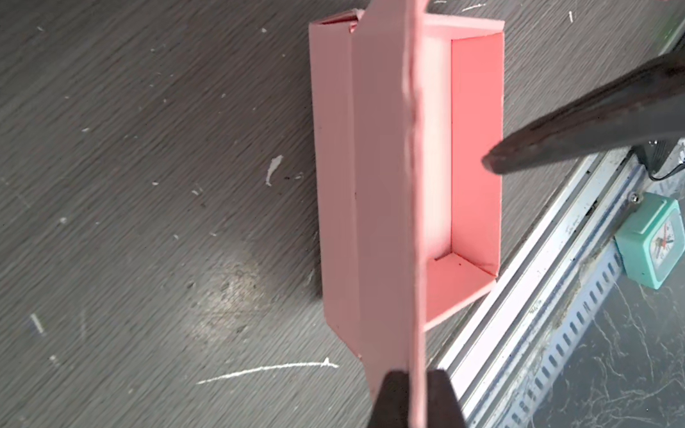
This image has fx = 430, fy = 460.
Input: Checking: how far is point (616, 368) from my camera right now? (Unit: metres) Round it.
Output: approx. 0.42 metres
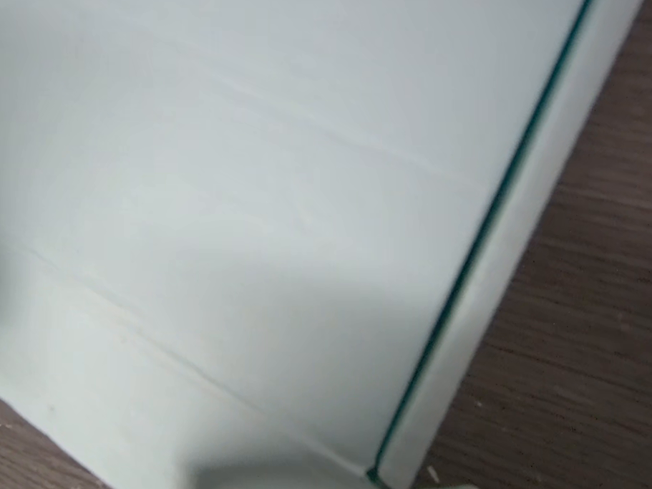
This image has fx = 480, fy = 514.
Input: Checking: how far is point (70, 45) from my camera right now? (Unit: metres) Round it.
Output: approx. 0.10 metres
